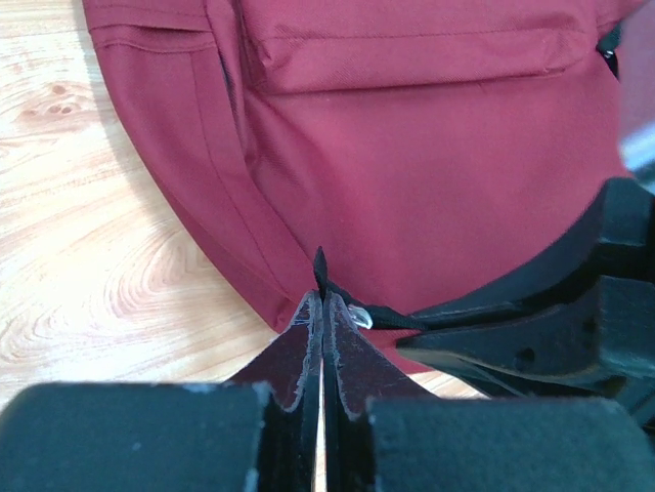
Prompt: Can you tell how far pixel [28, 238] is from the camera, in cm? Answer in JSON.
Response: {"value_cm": 21.2}

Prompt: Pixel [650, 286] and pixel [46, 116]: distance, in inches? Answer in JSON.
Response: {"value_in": 10.2}

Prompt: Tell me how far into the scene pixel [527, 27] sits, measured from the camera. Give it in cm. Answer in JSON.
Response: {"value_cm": 28.6}

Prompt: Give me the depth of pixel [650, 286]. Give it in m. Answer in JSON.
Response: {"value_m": 0.101}

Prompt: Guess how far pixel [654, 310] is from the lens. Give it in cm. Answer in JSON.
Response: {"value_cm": 9.8}

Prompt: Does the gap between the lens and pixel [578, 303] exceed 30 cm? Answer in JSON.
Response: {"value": false}

